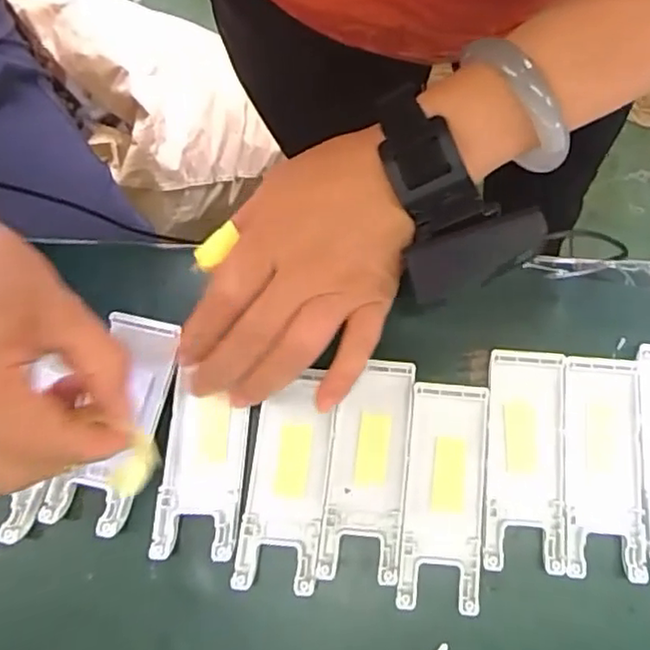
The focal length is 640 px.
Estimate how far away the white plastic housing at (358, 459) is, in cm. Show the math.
Opposite edges: (400, 362), (380, 585)
Actual size ≈ 11.3 cm
Size in the image = √((400 − 380)² + (585 − 362)²) = 224 px
Depth = focal length × actual size ÷ size in the image = 640 × 11.3 ÷ 224 = 32.3 cm
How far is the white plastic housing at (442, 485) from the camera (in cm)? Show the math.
Opposite edges: (478, 387), (462, 615)
Actual size ≈ 11.5 cm
Size in the image = √((478 − 462)² + (615 − 387)²) = 229 px
Depth = focal length × actual size ÷ size in the image = 640 × 11.5 ÷ 229 = 32.1 cm
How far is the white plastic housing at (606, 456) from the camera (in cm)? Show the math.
Opposite edges: (623, 360), (629, 581)
Actual size ≈ 11.3 cm
Size in the image = √((629 − 623)² + (581 − 360)²) = 221 px
Depth = focal length × actual size ÷ size in the image = 640 × 11.3 ÷ 221 = 32.7 cm
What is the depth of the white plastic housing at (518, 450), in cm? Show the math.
Opposite edges: (502, 349), (501, 569)
Actual size ≈ 11.1 cm
Size in the image = √((502 − 501)² + (569 − 349)²) = 220 px
Depth = focal length × actual size ÷ size in the image = 640 × 11.1 ÷ 220 = 32.3 cm
